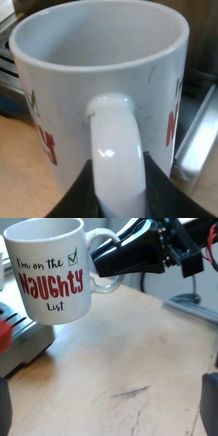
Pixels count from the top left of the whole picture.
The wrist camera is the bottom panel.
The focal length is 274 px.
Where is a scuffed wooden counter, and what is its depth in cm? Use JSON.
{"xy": [133, 354], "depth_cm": 47.2}
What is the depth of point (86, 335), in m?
0.492
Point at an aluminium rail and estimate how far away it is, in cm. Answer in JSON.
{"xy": [199, 311], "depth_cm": 60.3}
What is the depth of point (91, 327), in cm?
51.2
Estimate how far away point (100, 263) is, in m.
0.301
